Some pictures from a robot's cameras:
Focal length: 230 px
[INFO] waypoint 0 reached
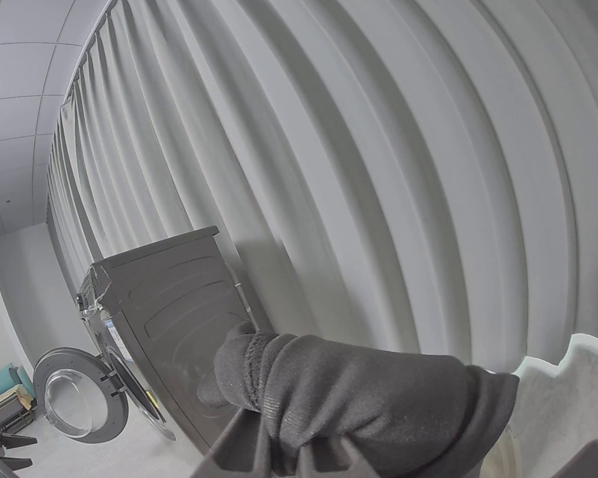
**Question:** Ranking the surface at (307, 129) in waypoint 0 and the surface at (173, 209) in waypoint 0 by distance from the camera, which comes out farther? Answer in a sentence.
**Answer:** Of the surface at (307, 129) in waypoint 0 and the surface at (173, 209) in waypoint 0, the one farther from the camera is the surface at (173, 209) in waypoint 0.

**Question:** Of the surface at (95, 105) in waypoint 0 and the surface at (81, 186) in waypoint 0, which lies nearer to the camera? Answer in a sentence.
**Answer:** Of the surface at (95, 105) in waypoint 0 and the surface at (81, 186) in waypoint 0, the one in front from the camera's view is the surface at (95, 105) in waypoint 0.

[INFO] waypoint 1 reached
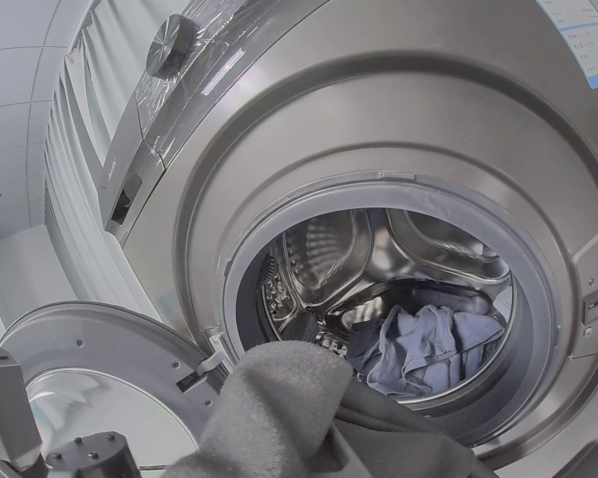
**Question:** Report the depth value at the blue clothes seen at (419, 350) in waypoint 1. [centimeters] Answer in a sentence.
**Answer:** The blue clothes seen at (419, 350) in waypoint 1 sits 31.0 centimetres from the camera.

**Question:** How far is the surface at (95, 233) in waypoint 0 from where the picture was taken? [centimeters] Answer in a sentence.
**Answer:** The surface at (95, 233) in waypoint 0 sits 136.4 centimetres from the camera.

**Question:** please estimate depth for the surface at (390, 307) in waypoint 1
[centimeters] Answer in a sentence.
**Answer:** The estimated depth of the surface at (390, 307) in waypoint 1 from the camera is 46.1 centimetres.

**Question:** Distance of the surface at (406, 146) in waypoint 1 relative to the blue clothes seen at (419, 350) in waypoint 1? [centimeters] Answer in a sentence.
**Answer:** A straight line from the blue clothes seen at (419, 350) in waypoint 1 to the surface at (406, 146) in waypoint 1 would be 31.8 centimetres long.

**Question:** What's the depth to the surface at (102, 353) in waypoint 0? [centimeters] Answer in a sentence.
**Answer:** The camera sees the surface at (102, 353) in waypoint 0 at a depth of 60.6 centimetres.

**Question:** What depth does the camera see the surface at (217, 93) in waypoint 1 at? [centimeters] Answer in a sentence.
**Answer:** The camera sees the surface at (217, 93) in waypoint 1 at a depth of 14.8 centimetres.

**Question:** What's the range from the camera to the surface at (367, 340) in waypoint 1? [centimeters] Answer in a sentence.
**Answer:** The range from the camera to the surface at (367, 340) in waypoint 1 is 39.9 centimetres.

